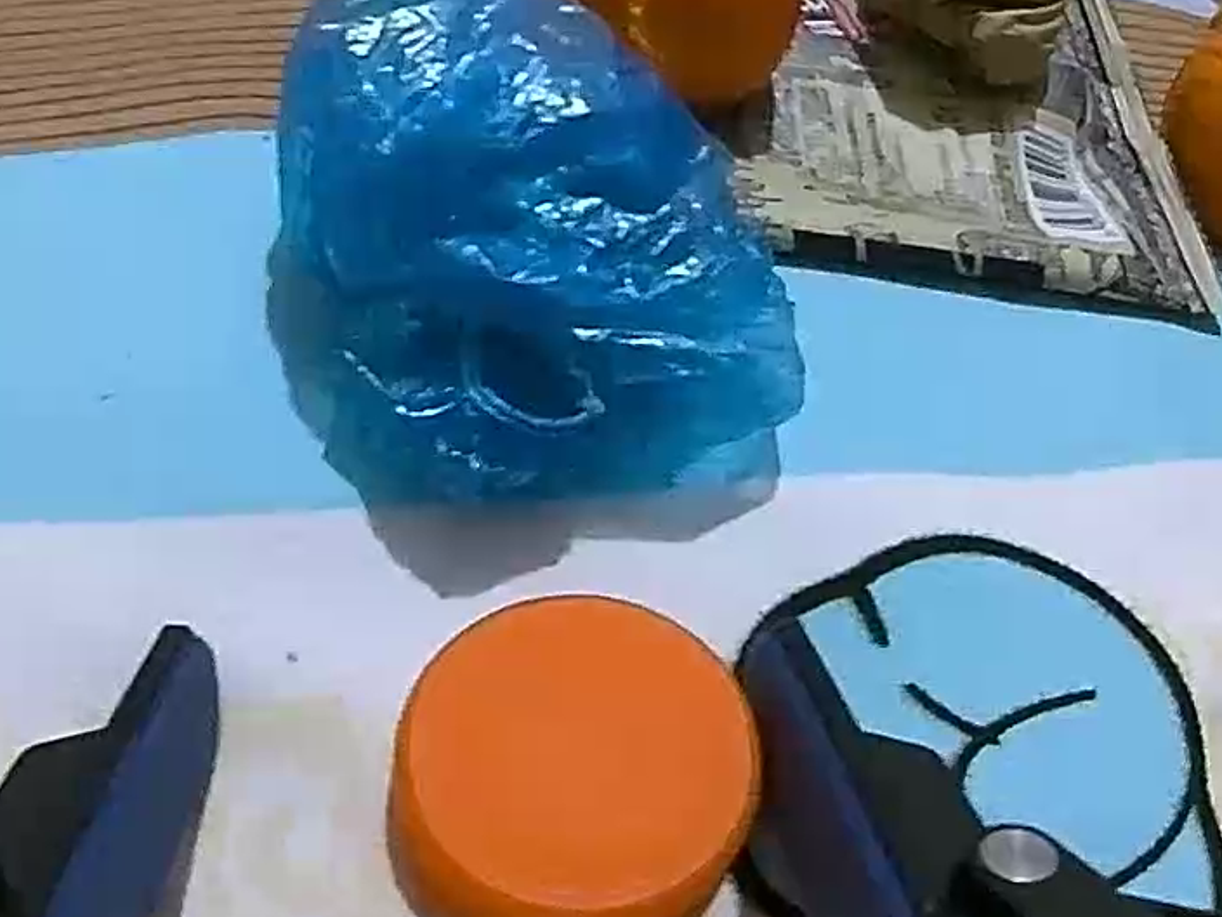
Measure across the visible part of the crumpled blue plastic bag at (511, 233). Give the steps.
True span ≈ 6.5 cm
Edge pixels: (280, 233), (757, 233)
Span in pixels = 757 - 280 = 477 px
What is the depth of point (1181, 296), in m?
0.17
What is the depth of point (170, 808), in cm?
9.9
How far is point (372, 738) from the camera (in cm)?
11.9
